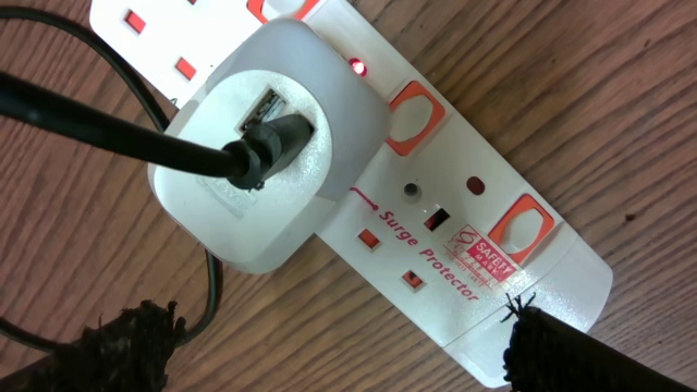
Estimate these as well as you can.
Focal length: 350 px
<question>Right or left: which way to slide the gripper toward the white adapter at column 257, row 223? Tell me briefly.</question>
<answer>Left, that's it.</answer>
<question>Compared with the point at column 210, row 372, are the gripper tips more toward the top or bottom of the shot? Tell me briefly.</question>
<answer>The gripper tips are closer to the top edge than the point at column 210, row 372.</answer>
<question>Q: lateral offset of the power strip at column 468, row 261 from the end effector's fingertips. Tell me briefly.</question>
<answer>Something like 1.7 inches to the right.</answer>
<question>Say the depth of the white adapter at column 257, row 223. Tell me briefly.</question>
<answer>The depth is 3.7 inches.</answer>
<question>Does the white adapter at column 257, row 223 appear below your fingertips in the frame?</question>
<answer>No.</answer>
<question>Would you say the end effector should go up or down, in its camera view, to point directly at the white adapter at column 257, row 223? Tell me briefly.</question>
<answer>Move up in the image.</answer>
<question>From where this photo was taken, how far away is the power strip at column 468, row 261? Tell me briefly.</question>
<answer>Maybe 4.8 inches.</answer>
